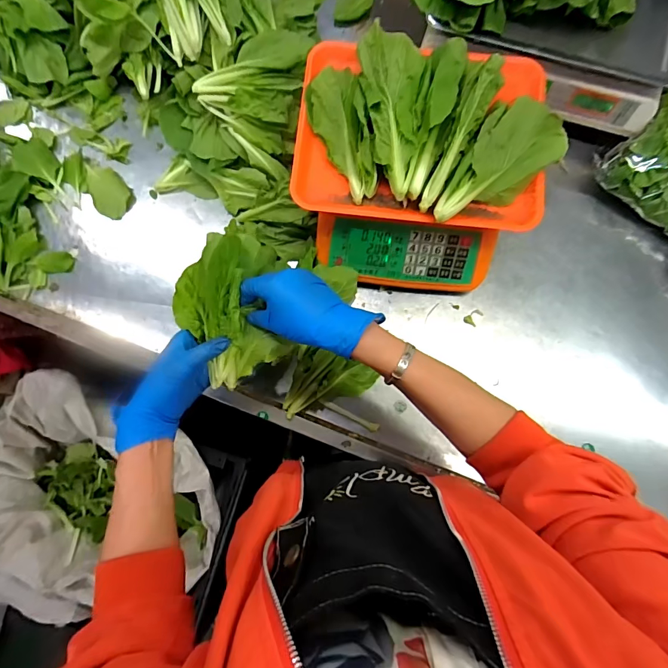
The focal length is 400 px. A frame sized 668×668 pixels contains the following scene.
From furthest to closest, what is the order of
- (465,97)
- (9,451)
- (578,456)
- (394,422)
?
(9,451) → (394,422) → (465,97) → (578,456)

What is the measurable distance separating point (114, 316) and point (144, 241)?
123 mm

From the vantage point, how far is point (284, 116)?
1.841ft

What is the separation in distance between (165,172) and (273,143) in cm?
17.7

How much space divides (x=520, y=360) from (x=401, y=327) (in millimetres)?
177

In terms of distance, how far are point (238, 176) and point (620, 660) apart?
2.057 feet

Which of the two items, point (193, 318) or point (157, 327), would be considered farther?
point (157, 327)

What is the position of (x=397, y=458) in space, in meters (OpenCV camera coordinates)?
(0.081, 0.160, 0.516)

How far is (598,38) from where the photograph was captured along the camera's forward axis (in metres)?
0.56

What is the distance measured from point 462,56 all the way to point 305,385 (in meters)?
0.44

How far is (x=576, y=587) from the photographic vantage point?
220 mm

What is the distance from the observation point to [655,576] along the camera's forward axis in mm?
234

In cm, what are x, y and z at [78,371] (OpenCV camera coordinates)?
(-61.2, 9.0, 96.5)

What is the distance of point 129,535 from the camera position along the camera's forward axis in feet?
1.26

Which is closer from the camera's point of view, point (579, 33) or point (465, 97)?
point (465, 97)

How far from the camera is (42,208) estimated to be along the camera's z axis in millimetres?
619

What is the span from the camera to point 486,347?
0.58 m

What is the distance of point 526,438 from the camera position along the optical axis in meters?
0.35

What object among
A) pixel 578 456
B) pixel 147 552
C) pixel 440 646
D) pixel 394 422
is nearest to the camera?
pixel 440 646

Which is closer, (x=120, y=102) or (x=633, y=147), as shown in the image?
(x=633, y=147)

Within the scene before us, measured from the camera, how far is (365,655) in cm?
19.8

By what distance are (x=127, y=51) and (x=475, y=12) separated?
494 millimetres

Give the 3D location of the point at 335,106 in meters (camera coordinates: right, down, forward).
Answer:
(0.002, -0.283, 0.501)
